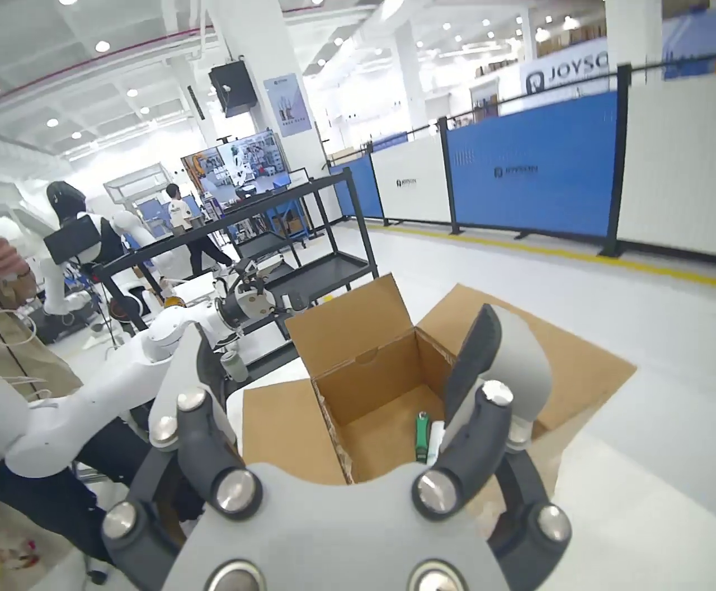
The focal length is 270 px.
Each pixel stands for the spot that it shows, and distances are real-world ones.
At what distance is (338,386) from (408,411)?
0.513ft

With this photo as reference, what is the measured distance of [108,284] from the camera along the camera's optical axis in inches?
25.22

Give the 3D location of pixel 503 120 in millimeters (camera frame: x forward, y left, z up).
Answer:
(2132, -1239, 1396)

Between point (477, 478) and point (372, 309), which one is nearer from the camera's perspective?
point (477, 478)

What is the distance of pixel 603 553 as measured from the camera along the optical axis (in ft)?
0.930

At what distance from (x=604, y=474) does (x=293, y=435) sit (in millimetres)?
448

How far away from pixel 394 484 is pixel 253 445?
1.251 feet

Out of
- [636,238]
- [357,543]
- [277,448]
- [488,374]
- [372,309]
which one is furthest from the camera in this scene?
[636,238]

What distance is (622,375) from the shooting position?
0.906 feet

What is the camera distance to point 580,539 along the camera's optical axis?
0.996 feet

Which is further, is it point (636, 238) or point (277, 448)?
point (636, 238)

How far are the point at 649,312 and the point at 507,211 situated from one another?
142.8cm

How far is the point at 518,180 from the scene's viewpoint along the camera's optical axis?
2252mm

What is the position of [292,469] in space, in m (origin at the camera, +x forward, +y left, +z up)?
(0.337, 0.077, -0.227)

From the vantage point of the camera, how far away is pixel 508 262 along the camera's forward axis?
2.190 meters

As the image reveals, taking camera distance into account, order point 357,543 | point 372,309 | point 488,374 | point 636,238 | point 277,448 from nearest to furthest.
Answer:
point 357,543 → point 488,374 → point 277,448 → point 372,309 → point 636,238

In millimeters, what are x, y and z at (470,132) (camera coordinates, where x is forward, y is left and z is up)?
(2417, -1082, 1443)

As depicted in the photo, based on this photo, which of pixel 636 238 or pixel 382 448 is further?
pixel 636 238

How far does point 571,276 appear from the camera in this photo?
1791 millimetres

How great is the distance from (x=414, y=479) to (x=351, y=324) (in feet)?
1.467

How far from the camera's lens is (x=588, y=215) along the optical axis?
6.313ft

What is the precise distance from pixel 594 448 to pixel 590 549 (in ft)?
0.469

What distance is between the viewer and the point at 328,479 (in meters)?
0.322
